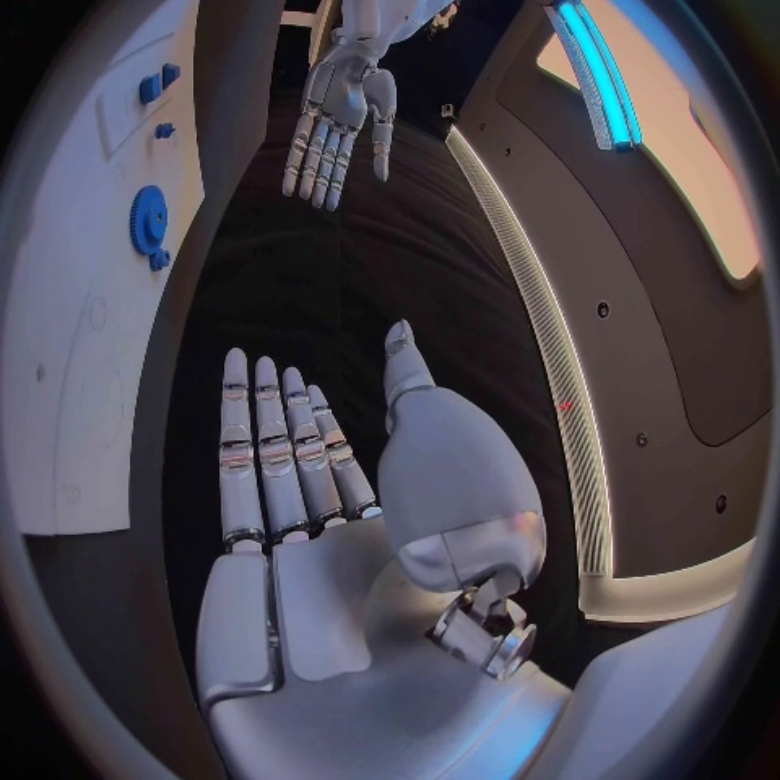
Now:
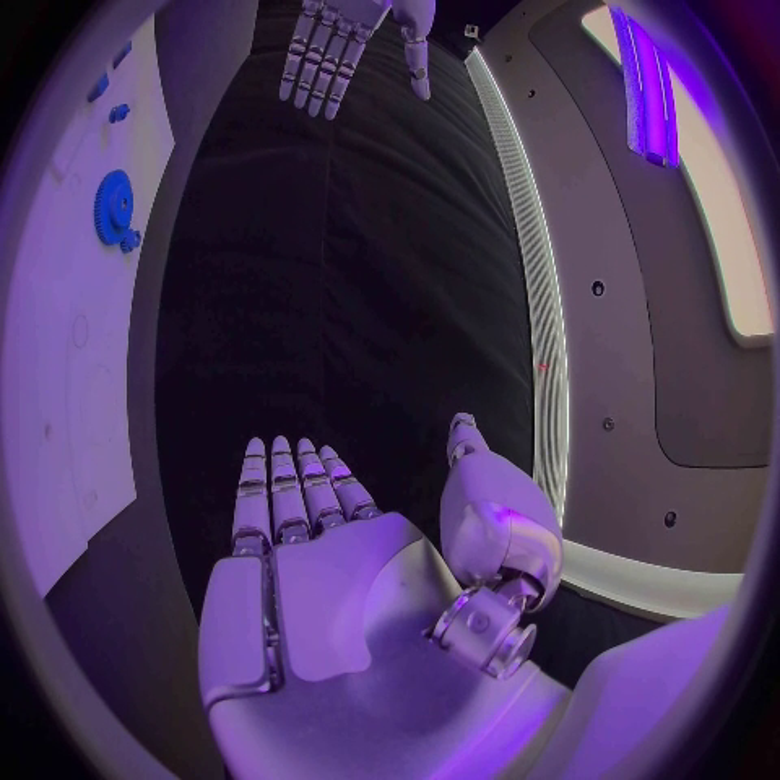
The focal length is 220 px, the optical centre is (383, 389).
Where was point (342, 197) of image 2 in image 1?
[352, 272]
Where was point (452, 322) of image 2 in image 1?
[470, 378]
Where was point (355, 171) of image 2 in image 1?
[362, 248]
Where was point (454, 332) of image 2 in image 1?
[473, 387]
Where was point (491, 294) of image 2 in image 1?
[503, 346]
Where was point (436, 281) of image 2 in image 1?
[449, 341]
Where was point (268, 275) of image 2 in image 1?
[286, 343]
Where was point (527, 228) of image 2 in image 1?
[525, 277]
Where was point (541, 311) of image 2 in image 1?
[554, 352]
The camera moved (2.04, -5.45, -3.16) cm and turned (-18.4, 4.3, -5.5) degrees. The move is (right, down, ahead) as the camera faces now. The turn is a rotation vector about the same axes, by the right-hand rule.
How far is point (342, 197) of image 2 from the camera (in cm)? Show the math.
Same point in image 1: (352, 272)
Lens distortion: too large to triangulate
Depth by eye ≈ 62.9 cm
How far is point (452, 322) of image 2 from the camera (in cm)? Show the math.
Same point in image 1: (470, 378)
Lens distortion: too large to triangulate
Depth by eye ≈ 80.6 cm
